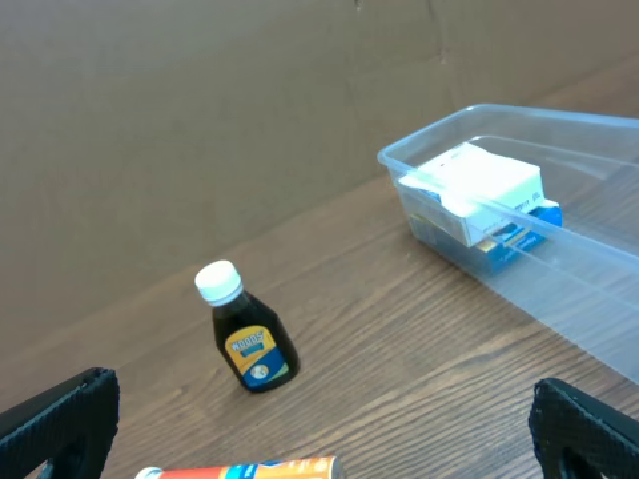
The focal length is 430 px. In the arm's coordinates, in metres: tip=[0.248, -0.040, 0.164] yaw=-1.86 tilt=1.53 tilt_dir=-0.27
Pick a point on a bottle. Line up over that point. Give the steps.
Bottle: pixel (256, 346)
Where the gripper would land: below the picture
Gap right in the picture ≈ -0.099 m
Gap up in the picture ≈ 0.180 m
Picture right, in the arm's axes = (cos(yaw), sin(yaw)) = (cos(-1.86), sin(-1.86)) = (-0.285, -0.958)
Picture up, in the arm's axes = (-sin(yaw), cos(yaw)) = (0.958, -0.285)
Move = gap right × picture right + gap up × picture up = -0.099 × (-0.285, -0.958) + 0.180 × (0.958, -0.285) = (0.201, 0.044) m
Goal = tip + move = (0.248, -0.040) + (0.201, 0.044) = (0.449, 0.004) m
Distance to move = √(0.201² + 0.044²) = 0.206 m
Lined up before moving (within 0.02 m)? 0.206 ≥ 0.02, so no
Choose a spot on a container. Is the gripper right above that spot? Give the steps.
Container: pixel (631, 281)
Where the gripper would land: below the picture
Gap right in the picture ≈ 0.126 m
Gap up in the picture ≈ 0.105 m
Picture right, in the arm's axes = (cos(yaw), sin(yaw)) = (cos(-1.86), sin(-1.86)) = (-0.285, -0.958)
Picture up, in the arm's axes = (-sin(yaw), cos(yaw)) = (0.958, -0.285)
Move = gap right × picture right + gap up × picture up = 0.126 × (-0.285, -0.958) + 0.105 × (0.958, -0.285) = (0.065, -0.151) m
Goal = tip + move = (0.248, -0.040) + (0.065, -0.151) = (0.313, -0.191) m
Distance to move = √(0.065² + (-0.151)²) = 0.164 m
Lined up (within 0.02 m)? 0.164 ≥ 0.02, so no
